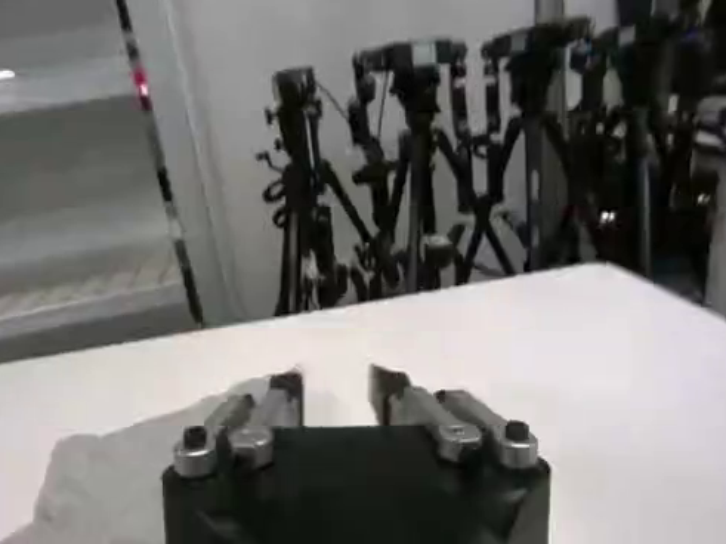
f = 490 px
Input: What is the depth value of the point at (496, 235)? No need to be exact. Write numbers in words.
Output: One hundred twenty-one centimetres
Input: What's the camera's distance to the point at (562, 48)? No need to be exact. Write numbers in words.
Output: One hundred one centimetres
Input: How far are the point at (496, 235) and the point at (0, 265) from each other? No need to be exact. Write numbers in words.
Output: One hundred twenty centimetres
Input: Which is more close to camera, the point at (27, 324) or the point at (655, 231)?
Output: The point at (27, 324)
